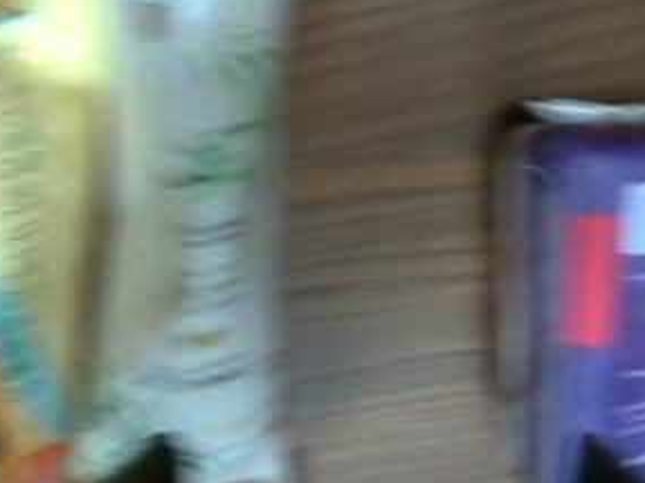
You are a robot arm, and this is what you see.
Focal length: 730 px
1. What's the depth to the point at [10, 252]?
about 20.0 centimetres
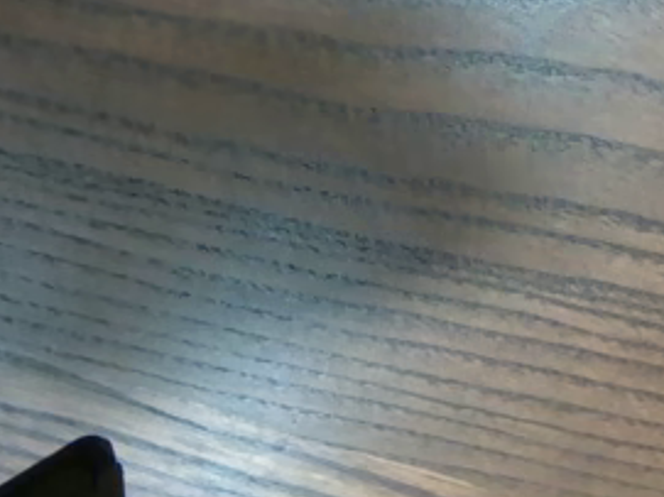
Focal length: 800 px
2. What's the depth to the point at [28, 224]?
about 16.1 centimetres
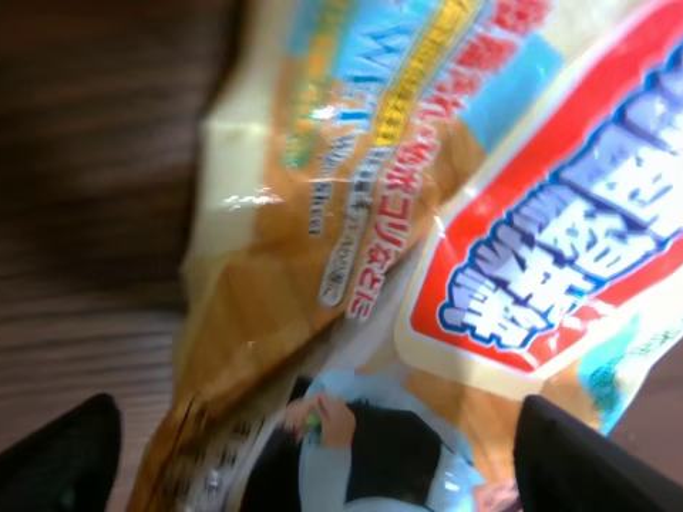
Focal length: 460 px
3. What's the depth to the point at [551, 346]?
about 11.2 centimetres
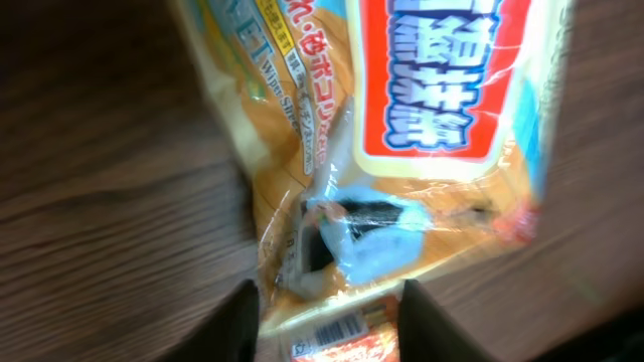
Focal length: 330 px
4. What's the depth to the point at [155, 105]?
about 10.8 centimetres
